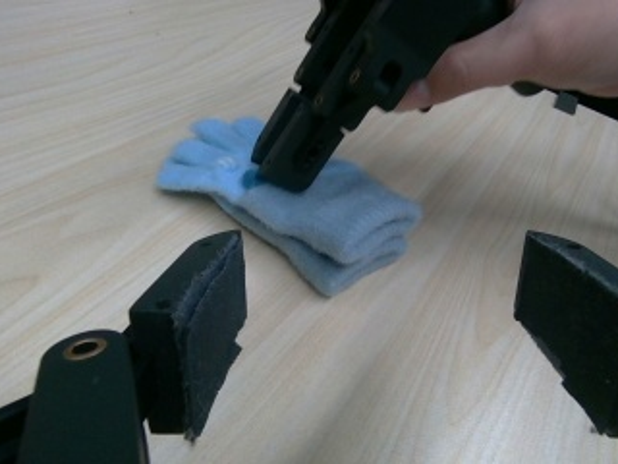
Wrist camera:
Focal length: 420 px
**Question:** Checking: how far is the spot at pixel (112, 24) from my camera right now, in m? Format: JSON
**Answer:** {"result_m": 0.353}

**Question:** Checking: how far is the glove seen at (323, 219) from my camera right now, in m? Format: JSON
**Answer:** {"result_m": 0.185}

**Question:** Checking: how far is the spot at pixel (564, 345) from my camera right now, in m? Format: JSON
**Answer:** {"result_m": 0.079}

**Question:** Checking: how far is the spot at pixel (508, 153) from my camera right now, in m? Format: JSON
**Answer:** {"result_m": 0.313}

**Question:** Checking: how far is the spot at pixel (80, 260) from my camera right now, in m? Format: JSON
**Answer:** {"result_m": 0.187}

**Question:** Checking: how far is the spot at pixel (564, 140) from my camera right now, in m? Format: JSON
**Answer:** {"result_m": 0.344}

